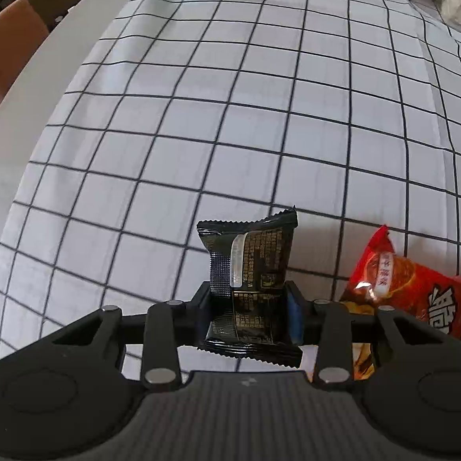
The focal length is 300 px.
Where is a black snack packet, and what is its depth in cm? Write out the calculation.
Location: (249, 255)
Edges: (246, 222), (253, 357)
Span in the image = √((253 − 246)² + (357 − 222)²) = 135 px
Physical span ≈ 6.2 cm
Distance from the camera = focal length × physical span / span in the image = 300 × 6.2 / 135 = 13.8 cm
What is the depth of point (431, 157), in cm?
19.8
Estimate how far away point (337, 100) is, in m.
0.215
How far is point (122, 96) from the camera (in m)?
0.224
